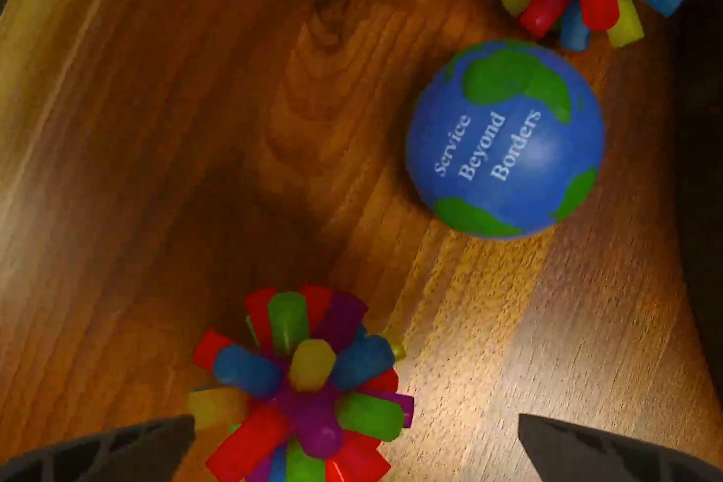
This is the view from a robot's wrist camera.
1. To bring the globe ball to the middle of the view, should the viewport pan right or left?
Right
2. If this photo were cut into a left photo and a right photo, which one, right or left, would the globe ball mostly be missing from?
Left
